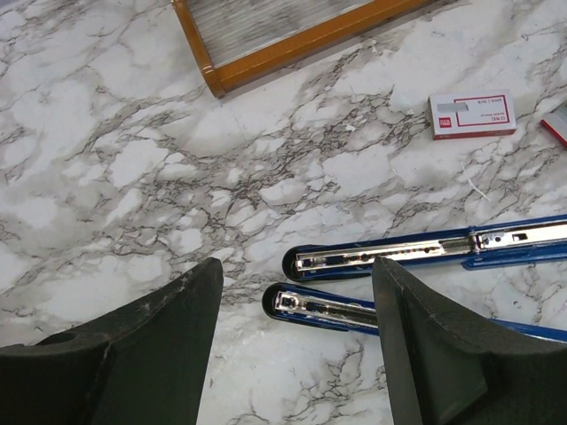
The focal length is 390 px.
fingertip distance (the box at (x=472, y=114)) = 24.8 cm
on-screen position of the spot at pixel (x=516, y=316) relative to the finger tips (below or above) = below
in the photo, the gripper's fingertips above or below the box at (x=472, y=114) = below
